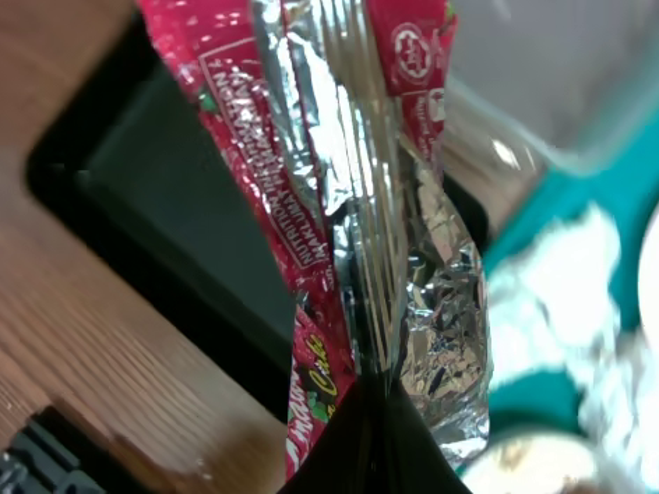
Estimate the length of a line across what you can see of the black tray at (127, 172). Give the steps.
Real size ~ 27.0 cm
Edge pixels: (78, 93), (266, 408)
Size in the image = sqrt((266 - 78)**2 + (408 - 93)**2) = 367 px
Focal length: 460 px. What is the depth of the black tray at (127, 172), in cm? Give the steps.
Depth = focal length * real size / size in the image = 460 * 27.0 / 367 = 33.8 cm
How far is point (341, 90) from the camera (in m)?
0.08
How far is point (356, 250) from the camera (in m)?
0.08
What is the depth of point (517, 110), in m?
0.31
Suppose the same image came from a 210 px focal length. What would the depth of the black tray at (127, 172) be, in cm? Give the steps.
Depth = focal length * real size / size in the image = 210 * 27.0 / 367 = 15.4 cm
